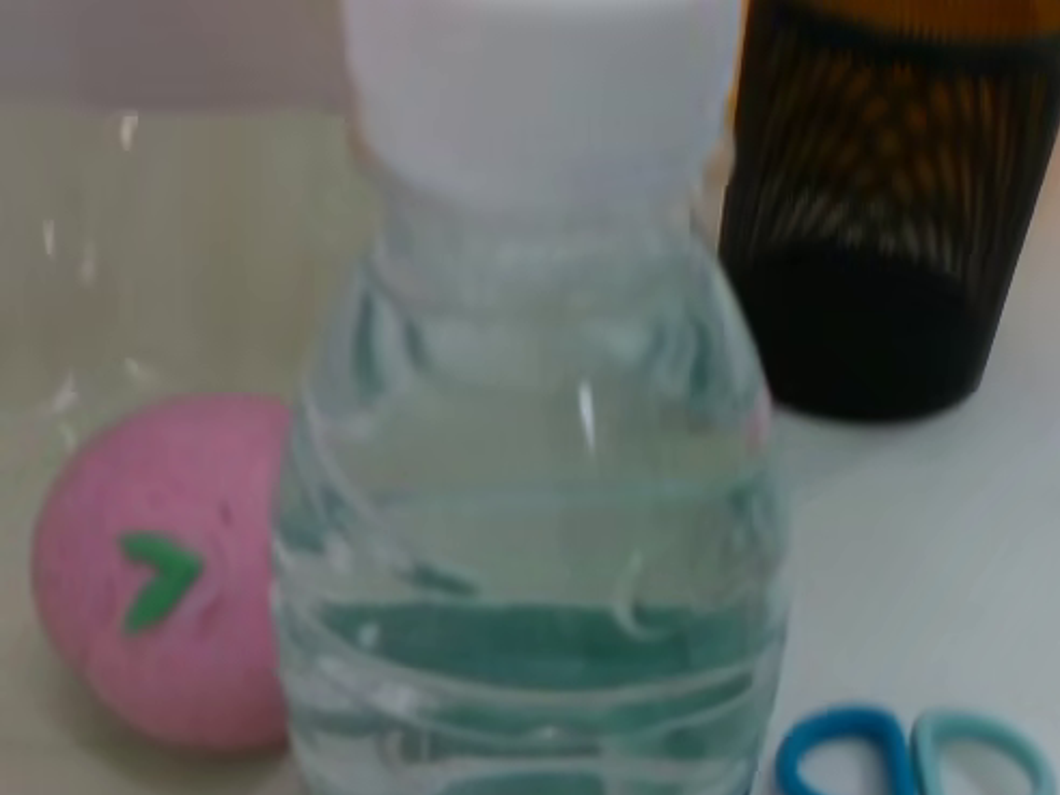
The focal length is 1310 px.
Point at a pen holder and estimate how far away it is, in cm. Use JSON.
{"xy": [901, 102], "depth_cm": 29.2}
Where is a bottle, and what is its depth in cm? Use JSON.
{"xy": [572, 765], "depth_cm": 14.8}
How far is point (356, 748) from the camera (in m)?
0.147
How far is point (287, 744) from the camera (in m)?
0.260
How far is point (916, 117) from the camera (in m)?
0.294
